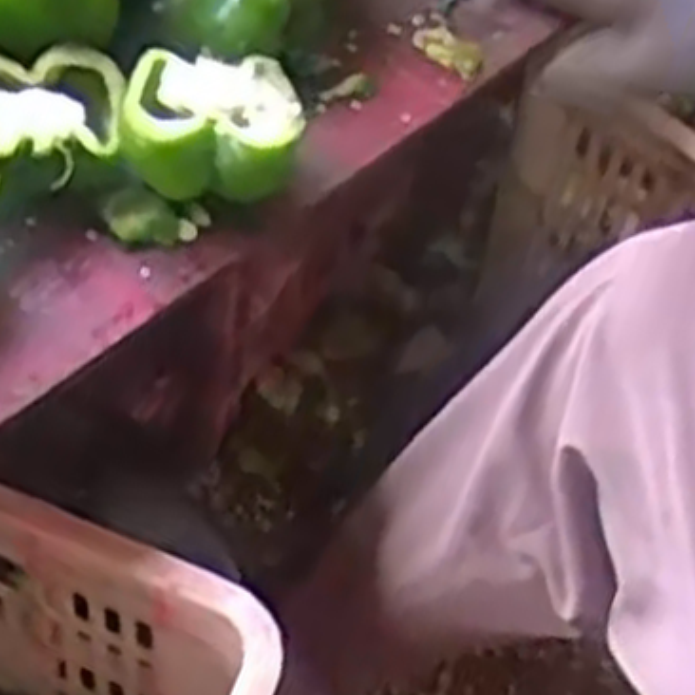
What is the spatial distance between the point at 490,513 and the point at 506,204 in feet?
1.281

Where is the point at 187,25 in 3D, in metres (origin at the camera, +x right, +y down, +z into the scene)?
(-0.079, -0.158, 0.712)

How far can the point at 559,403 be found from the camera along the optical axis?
60.7 cm

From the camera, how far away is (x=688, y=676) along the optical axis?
1.802ft

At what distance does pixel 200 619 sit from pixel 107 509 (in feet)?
1.232

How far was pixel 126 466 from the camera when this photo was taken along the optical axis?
98.7cm

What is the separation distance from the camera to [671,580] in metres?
0.563

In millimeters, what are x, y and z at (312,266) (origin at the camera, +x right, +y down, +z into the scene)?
(-25, -56, 1010)

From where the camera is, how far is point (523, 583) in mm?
649

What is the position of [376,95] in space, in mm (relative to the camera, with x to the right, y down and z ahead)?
(14, -126, 735)

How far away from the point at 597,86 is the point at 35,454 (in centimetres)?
54.0

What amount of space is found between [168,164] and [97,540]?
0.173 m

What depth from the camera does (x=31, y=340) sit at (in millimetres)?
626

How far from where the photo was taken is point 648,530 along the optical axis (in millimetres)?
572

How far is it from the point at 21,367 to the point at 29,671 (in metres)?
0.194

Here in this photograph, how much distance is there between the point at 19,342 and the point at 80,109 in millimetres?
120

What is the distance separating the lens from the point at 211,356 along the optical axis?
0.986 m

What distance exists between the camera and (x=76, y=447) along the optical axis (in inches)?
39.45
